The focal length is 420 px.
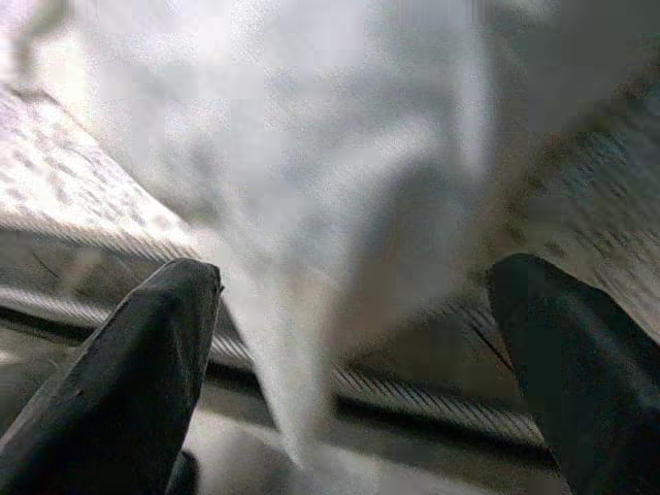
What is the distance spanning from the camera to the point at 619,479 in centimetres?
6.3

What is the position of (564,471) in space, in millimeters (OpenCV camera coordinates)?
(41, 40, 75)

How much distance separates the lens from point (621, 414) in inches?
2.40

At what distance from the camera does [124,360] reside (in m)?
0.061

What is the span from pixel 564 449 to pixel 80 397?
79 mm

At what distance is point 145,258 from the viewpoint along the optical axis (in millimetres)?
249

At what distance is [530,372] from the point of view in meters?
0.086

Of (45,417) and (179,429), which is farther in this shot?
(179,429)

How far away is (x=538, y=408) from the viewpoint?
0.273 feet

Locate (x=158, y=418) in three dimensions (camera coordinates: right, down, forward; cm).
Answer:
(-2.8, 2.8, 6.7)

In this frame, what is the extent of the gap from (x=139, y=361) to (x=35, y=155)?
317 millimetres

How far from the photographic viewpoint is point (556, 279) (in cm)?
8.0

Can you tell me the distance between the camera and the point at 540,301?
0.266 feet

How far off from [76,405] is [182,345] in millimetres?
22

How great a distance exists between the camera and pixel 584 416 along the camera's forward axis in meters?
0.069

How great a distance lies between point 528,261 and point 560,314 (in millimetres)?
19

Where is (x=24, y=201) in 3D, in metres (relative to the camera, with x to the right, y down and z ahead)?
(-0.214, -0.030, 0.286)
